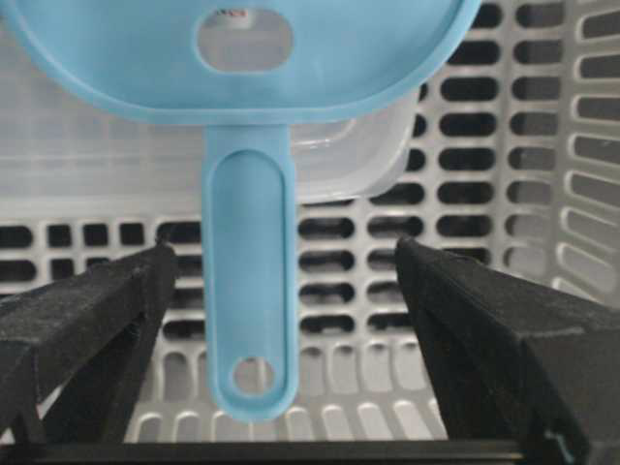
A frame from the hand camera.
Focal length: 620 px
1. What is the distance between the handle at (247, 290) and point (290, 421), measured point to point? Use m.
Close to 0.101m.
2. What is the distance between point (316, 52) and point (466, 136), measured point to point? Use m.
Close to 0.115m.
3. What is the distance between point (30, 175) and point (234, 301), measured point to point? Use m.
Close to 0.066m.
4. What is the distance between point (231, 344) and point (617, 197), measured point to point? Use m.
Close to 0.139m.
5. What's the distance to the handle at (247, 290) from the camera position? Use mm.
170mm from the camera.
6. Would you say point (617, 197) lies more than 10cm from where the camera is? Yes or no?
Yes.
